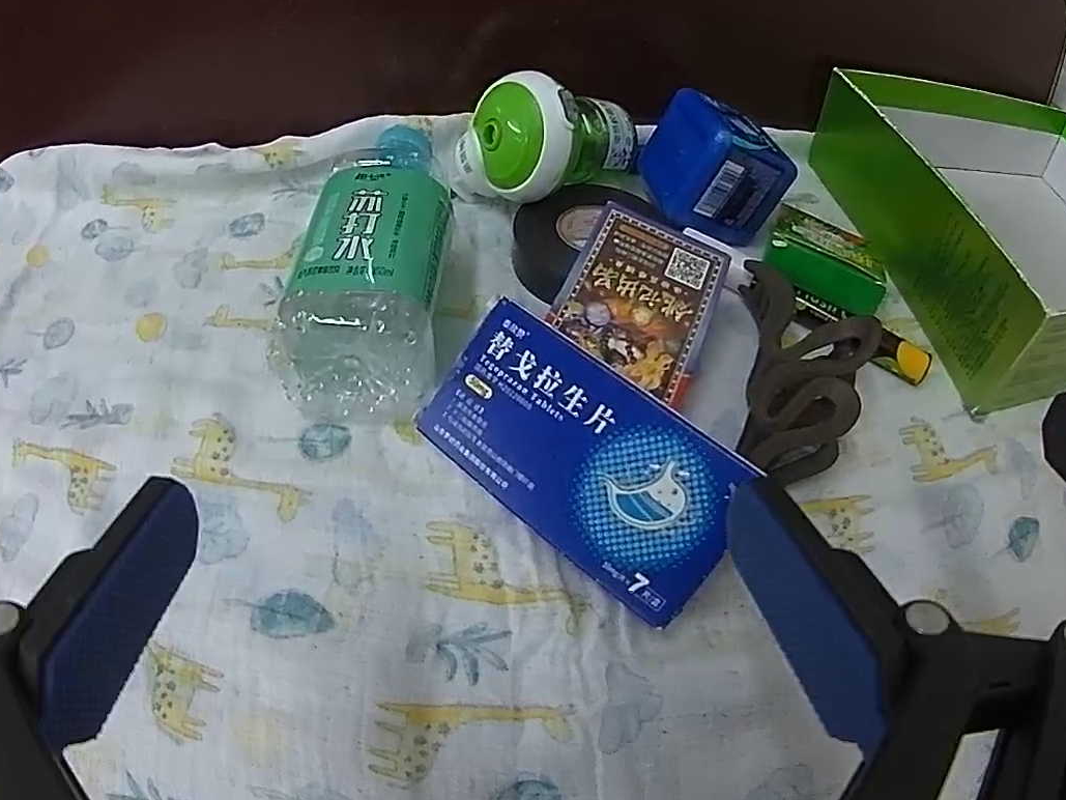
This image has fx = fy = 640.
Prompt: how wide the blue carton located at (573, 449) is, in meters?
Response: 0.054 m

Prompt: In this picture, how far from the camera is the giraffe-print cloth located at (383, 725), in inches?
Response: 6.0 in

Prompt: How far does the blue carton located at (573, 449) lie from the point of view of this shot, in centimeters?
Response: 18.8 cm

